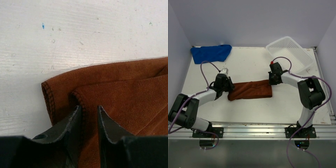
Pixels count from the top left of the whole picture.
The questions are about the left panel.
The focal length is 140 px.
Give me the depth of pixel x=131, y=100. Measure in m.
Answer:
The camera is 0.168 metres from pixel x=131, y=100.
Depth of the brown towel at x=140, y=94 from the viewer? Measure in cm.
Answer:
Its depth is about 17.1 centimetres.
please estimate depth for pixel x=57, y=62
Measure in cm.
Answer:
It's roughly 16.5 centimetres from the lens.
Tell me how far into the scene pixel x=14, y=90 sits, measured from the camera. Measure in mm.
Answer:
153 millimetres.
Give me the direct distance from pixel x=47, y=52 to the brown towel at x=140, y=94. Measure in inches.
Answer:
My estimate is 5.0 inches.
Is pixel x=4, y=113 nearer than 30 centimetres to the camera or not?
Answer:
Yes.
